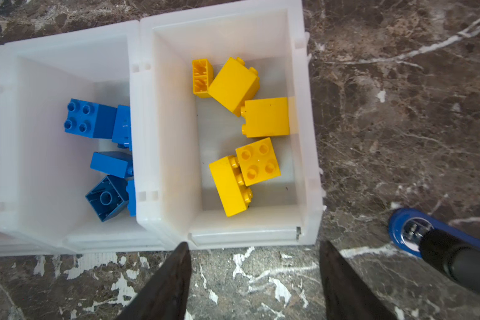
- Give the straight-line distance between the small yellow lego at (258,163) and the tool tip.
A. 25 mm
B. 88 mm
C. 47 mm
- B. 88 mm
